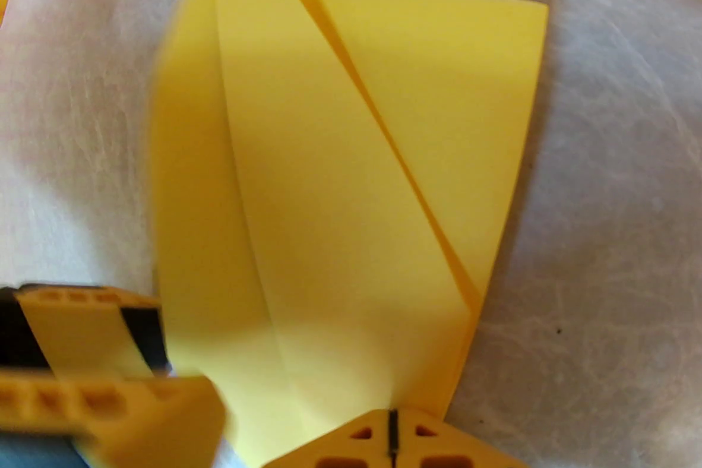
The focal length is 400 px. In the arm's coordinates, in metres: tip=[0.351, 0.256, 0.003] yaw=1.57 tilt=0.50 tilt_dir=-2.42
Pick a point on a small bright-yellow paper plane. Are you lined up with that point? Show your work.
Small bright-yellow paper plane: pixel (336, 141)
Where the gripper would land: (395, 412)
Offset right in the picture ≈ -0.012 m
Offset up in the picture ≈ 0.065 m
Picture right, in the arm's axes = (cos(yaw), sin(yaw)) = (cos(1.57), sin(1.57)) = (0.001, 1.000)
Picture up, in the arm's axes = (-sin(yaw), cos(yaw)) = (-1.000, 0.001)
Move = offset right × picture right + offset up × picture up = -0.012 × (0.001, 1.000) + 0.065 × (-1.000, 0.001) = (-0.065, -0.012) m
New position = tip + move = (0.351, 0.256) + (-0.065, -0.012) = (0.286, 0.244) m
Distance to move = √((-0.065)² + (-0.012)²) = 0.066 m
Lined up (within 0.02 m)? 0.066 ≥ 0.02, so no
